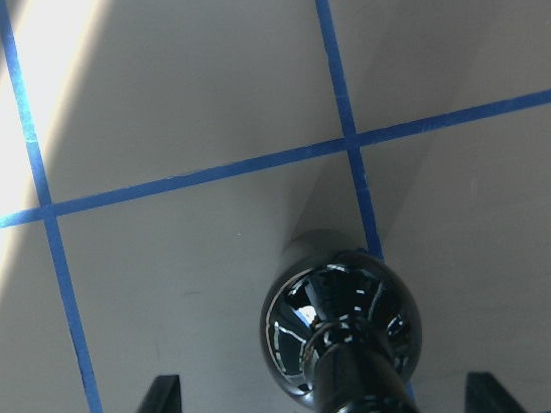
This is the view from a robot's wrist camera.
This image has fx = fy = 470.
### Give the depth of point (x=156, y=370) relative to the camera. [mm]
around 363 millimetres

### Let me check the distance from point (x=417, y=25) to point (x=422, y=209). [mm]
around 136 millimetres

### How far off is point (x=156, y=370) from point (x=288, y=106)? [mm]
around 228 millimetres

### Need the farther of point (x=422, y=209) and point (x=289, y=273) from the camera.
point (x=422, y=209)

